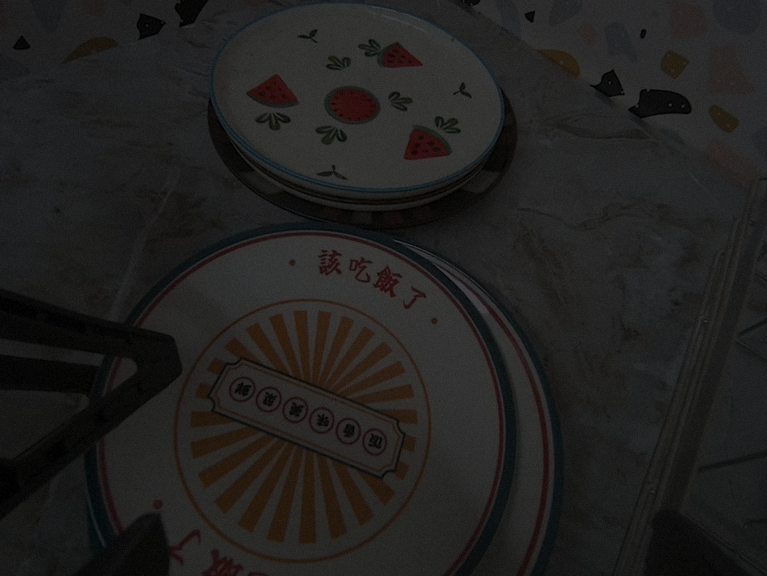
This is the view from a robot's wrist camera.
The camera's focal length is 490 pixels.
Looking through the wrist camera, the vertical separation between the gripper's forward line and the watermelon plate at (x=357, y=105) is 2.1 cm up.
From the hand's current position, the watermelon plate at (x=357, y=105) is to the left.
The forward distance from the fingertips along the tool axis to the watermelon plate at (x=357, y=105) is 30.0 cm.
